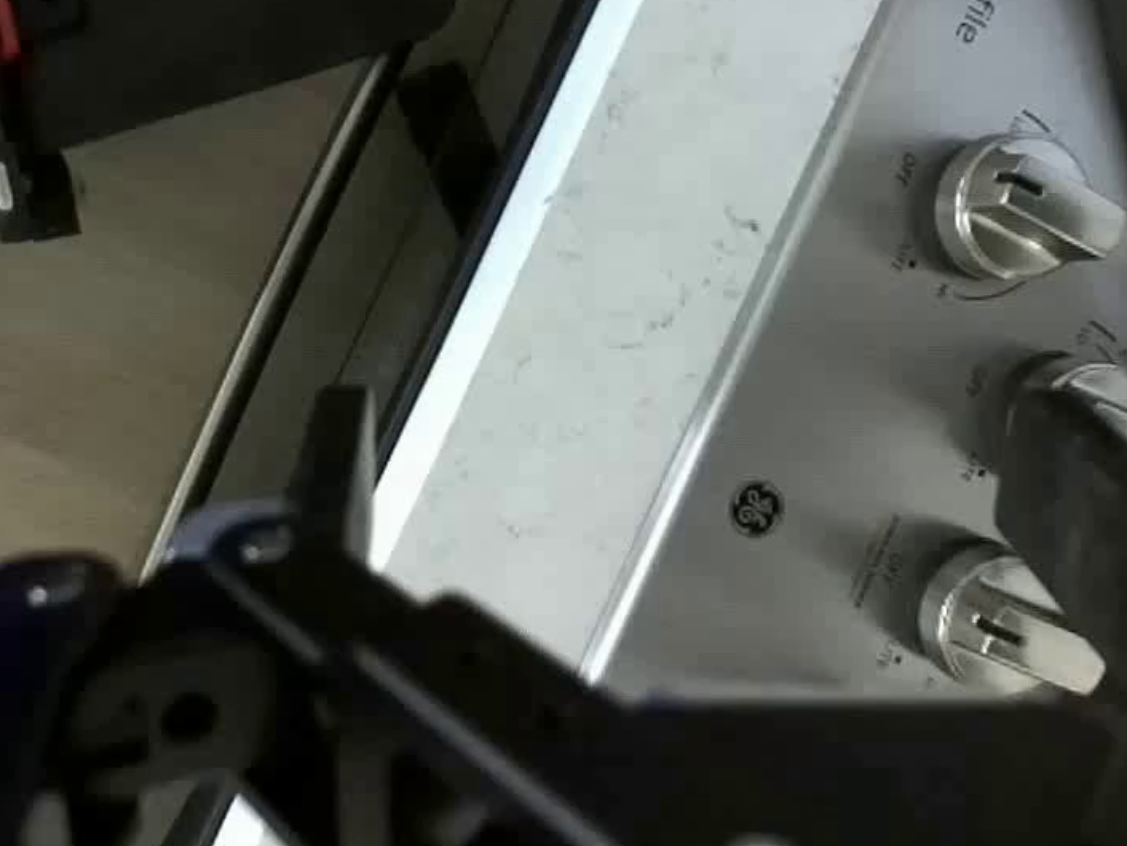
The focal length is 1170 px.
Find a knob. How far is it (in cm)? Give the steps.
Pixel: (1030, 206)
Endpoints: (995, 134), (1039, 276)
Apparent size = √((1039 - 995)² + (276 - 134)²) = 149 px
Physical size ≈ 4.3 cm
Depth = focal length · physical size / apparent size = 1170 · 4.3 / 149 = 33.8 cm
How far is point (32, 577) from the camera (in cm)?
10.6
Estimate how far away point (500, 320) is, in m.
0.333
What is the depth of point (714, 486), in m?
0.341
